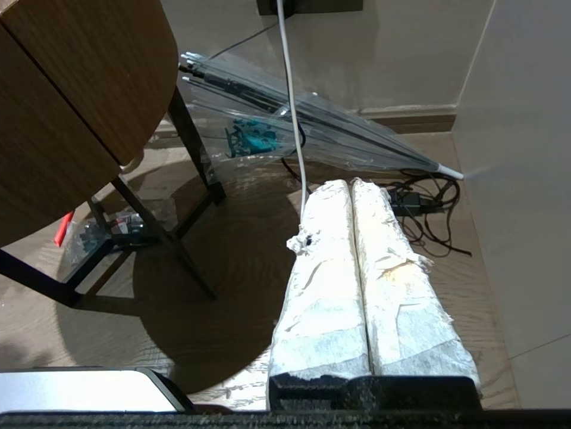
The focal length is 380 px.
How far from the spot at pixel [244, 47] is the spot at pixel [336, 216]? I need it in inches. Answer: 27.4
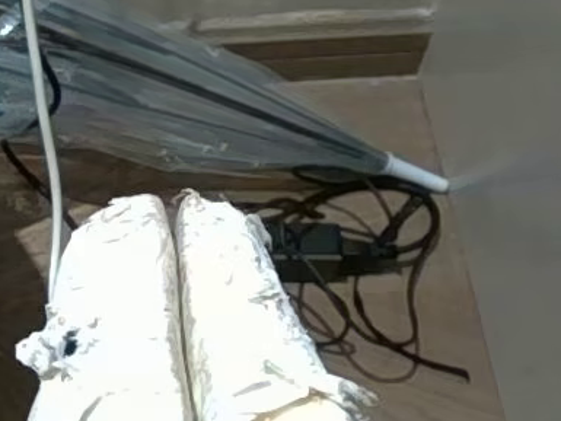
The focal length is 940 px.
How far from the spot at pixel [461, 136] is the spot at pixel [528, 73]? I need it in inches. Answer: 5.6
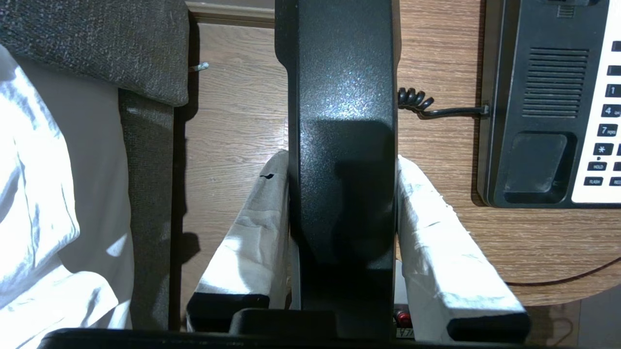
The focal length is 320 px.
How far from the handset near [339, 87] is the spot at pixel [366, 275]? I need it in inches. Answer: 2.1
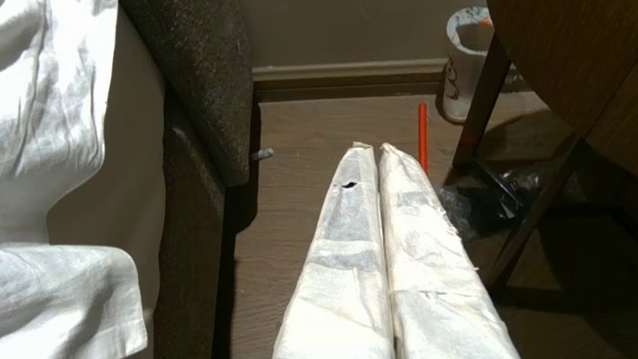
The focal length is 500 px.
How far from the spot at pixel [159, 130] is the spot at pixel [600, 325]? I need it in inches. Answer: 25.0
